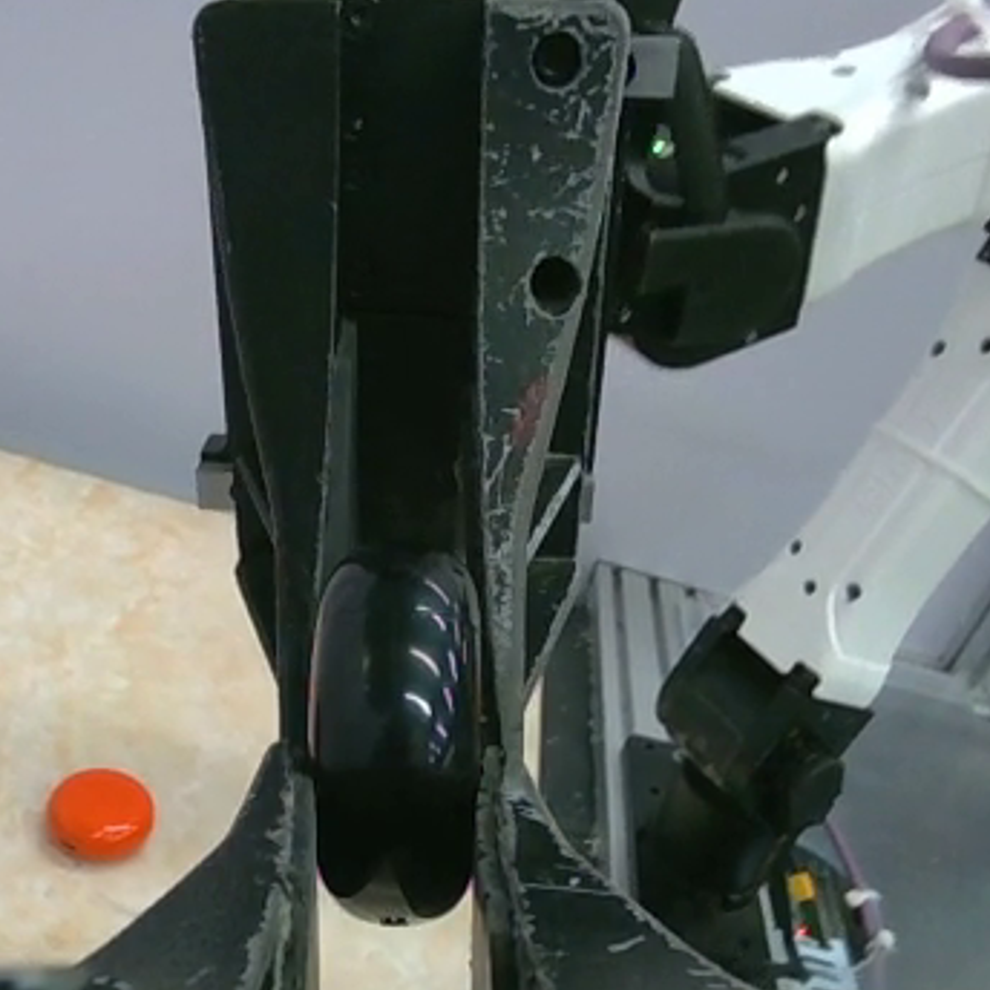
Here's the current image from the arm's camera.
For the fingers to line up with the orange-red puck, the hand should shift 5.5in to the left.
The fingertips would draw even with the orange-red puck after a forward move of 7.3in.
